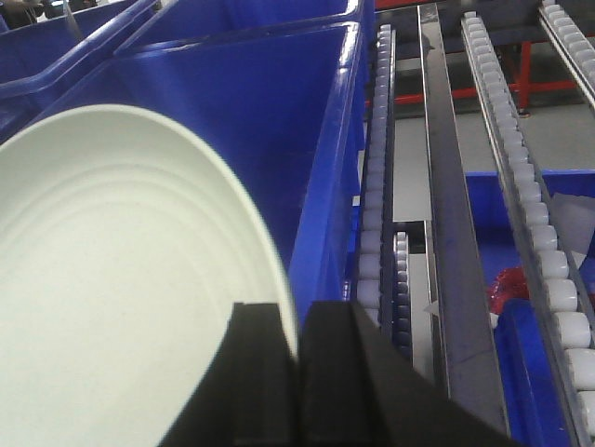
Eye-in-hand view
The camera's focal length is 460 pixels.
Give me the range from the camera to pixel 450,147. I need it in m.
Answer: 0.567 metres
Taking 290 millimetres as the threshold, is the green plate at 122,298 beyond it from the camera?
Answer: No
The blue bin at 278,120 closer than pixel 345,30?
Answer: No
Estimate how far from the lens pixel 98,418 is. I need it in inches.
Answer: 7.0 inches
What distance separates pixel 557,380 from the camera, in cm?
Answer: 36.0 centimetres
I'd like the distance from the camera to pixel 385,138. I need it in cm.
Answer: 66.8 centimetres
